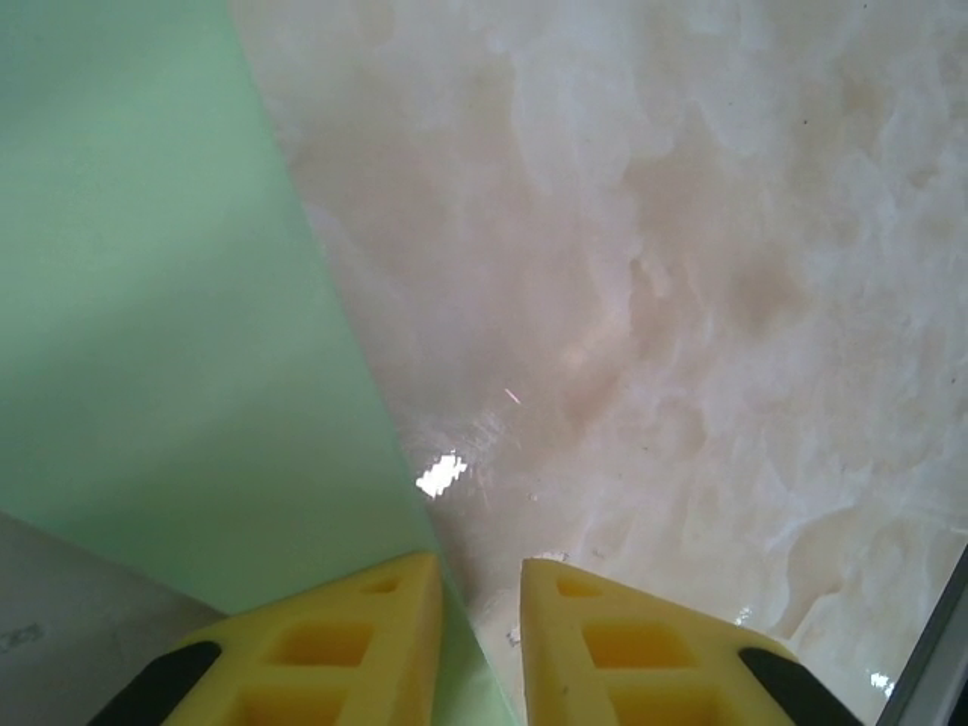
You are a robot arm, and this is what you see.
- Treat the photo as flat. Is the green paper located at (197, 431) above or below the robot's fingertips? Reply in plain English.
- The green paper located at (197, 431) appears above the robot's fingertips in the photo.
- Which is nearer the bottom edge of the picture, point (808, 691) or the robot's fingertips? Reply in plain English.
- Point (808, 691) is closer to the bottom edge than the robot's fingertips.
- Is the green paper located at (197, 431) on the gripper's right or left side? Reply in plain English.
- My answer: left.
